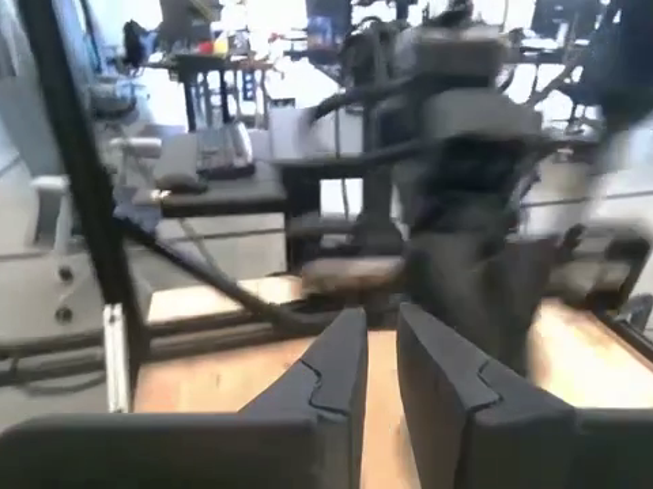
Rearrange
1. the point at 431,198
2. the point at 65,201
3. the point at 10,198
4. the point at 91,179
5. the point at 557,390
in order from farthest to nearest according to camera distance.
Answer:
the point at 10,198 → the point at 65,201 → the point at 557,390 → the point at 91,179 → the point at 431,198

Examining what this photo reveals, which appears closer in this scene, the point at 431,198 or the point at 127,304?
the point at 431,198

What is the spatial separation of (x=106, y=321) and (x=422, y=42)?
1.734ft

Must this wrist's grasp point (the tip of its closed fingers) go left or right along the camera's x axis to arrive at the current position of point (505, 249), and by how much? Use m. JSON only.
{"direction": "right", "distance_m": 0.072}

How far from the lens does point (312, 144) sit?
1.094 meters

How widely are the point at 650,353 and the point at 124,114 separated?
4075 mm

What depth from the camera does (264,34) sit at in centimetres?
369.0

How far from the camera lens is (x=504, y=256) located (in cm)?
20.6

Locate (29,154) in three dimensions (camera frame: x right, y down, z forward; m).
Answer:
(-1.302, -0.397, 1.966)

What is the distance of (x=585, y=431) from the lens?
0.038 m

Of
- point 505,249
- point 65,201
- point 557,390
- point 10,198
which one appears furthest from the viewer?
point 10,198

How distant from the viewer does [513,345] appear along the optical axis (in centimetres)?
18.7

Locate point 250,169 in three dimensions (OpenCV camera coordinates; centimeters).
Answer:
(-19.5, -19.6, 115.5)

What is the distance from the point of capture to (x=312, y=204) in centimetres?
109.0

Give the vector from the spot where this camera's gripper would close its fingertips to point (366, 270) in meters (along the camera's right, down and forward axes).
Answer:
(0.008, -0.005, 0.133)

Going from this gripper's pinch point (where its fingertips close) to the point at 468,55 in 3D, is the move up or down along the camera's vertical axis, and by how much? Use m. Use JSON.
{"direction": "up", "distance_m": 0.127}

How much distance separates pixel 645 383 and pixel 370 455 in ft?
1.348

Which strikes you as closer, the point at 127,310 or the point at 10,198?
the point at 127,310

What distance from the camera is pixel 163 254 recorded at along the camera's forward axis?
577 mm

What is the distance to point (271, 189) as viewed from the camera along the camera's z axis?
1.082 m

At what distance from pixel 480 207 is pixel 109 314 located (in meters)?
0.526

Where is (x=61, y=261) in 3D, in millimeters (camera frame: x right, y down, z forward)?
(-1553, 100, 2628)

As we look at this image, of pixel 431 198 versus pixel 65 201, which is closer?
pixel 431 198

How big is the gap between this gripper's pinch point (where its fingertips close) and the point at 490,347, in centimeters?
10.0

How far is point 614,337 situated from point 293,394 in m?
0.785

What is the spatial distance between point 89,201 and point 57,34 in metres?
0.175

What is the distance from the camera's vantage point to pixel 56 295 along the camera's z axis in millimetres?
2342
